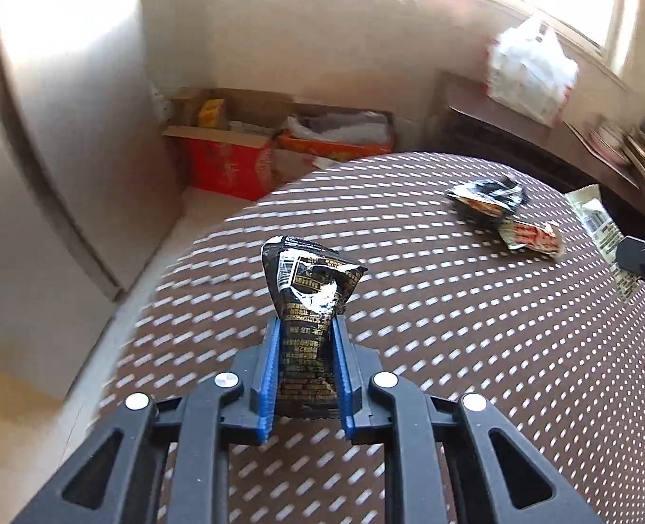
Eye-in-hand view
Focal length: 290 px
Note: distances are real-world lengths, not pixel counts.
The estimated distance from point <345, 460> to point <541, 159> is 73 cm.
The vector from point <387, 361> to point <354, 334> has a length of 2 cm.
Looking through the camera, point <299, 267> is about 13 cm away.
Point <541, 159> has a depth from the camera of 52 cm.
